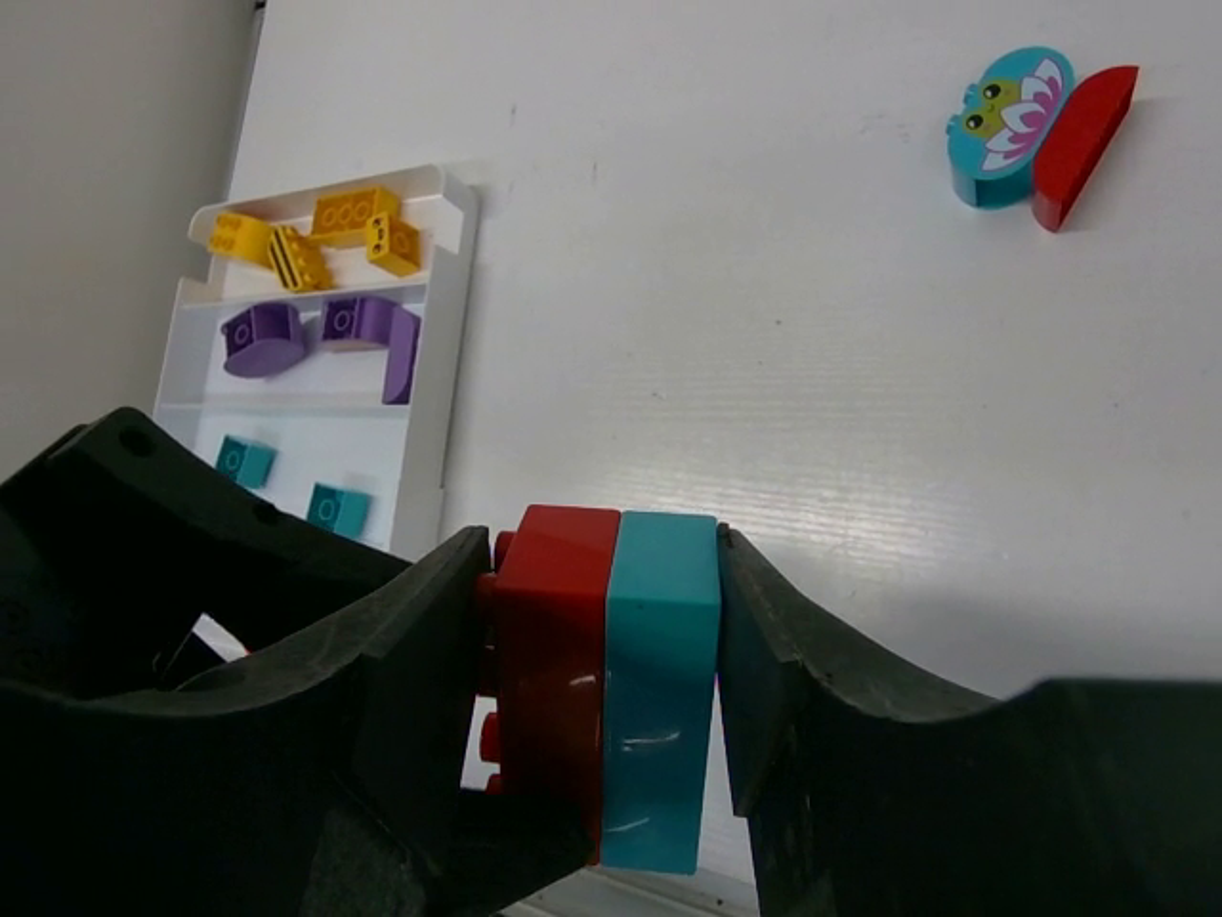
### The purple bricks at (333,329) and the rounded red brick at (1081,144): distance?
0.446 metres.

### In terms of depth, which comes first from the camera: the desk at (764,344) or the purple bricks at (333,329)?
The desk.

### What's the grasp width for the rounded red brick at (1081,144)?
0.023 metres.

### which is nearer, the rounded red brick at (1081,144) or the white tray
The rounded red brick.

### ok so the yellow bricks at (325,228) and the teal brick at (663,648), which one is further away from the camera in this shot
The yellow bricks.

